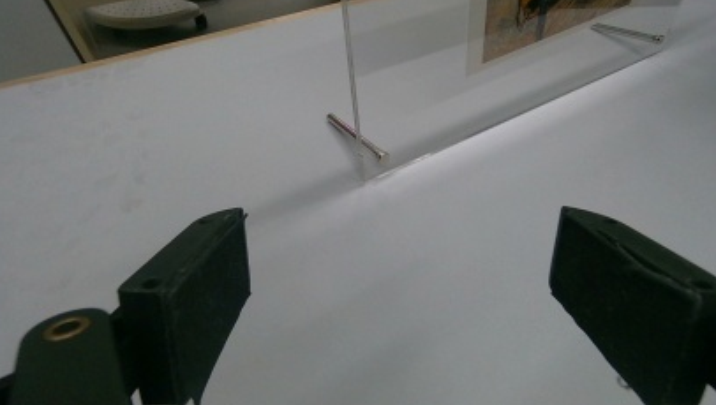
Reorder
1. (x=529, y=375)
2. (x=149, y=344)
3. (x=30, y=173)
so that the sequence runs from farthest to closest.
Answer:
(x=30, y=173) > (x=529, y=375) > (x=149, y=344)

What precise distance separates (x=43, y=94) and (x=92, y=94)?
0.128ft

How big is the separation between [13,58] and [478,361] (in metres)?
1.42

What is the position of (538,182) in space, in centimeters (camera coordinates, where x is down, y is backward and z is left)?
(-1.3, -24.5, -11.6)

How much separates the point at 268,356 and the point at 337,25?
0.33 m

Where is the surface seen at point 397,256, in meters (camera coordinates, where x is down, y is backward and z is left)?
(0.029, -0.207, -0.021)

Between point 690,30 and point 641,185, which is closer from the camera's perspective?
point 641,185

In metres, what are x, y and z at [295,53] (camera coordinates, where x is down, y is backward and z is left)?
(-0.137, -0.352, 0.057)

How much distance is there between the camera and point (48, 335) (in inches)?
2.36

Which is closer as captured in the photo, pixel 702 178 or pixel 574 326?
pixel 574 326

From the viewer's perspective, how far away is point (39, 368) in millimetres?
53

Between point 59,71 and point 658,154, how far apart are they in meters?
0.49

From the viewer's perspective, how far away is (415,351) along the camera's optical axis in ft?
0.57

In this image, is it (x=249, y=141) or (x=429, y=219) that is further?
(x=249, y=141)

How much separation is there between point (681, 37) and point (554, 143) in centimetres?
24.7

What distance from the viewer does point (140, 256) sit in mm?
206

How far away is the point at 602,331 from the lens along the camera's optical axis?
0.08 metres

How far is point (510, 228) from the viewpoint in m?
0.22

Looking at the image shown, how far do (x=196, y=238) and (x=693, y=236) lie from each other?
0.27 metres

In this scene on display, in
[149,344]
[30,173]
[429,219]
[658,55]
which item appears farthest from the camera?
[658,55]

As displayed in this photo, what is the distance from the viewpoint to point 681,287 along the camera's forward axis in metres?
0.06

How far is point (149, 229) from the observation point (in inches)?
8.58

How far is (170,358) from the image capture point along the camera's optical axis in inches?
2.55
